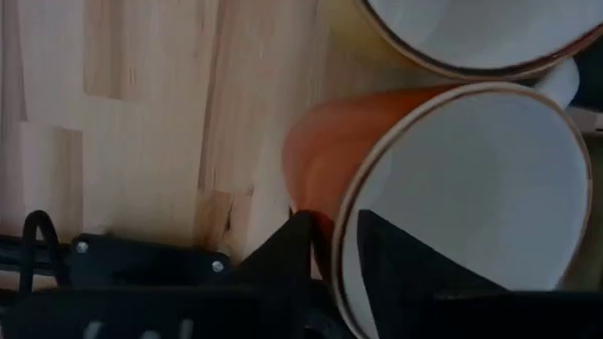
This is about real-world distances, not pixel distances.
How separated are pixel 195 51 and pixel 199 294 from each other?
0.802 ft

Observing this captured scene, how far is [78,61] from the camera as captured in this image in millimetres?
245

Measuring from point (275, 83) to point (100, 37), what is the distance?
132mm

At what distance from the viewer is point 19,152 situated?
26.2cm

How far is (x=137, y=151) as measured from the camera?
0.871 ft

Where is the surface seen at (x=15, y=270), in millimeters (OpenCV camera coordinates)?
(-237, 84, 272)

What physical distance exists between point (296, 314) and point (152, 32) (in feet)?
0.795

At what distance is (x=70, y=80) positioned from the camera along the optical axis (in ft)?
0.816

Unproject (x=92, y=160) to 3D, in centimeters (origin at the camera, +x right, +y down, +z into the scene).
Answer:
(-17.0, -0.7, 26.6)

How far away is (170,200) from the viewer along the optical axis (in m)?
0.278

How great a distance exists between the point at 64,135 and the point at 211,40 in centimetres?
14.0

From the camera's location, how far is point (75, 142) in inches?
10.29

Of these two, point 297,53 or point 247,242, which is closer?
point 297,53

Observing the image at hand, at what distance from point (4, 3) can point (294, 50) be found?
0.206 m

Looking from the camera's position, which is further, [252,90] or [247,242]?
[247,242]

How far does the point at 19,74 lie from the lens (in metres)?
0.246

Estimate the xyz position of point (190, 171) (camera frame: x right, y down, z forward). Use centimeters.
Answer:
(-9.2, 0.1, 27.1)

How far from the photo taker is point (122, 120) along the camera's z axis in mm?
258

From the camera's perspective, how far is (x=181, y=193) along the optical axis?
10.88 inches

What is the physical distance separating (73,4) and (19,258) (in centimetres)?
20.4
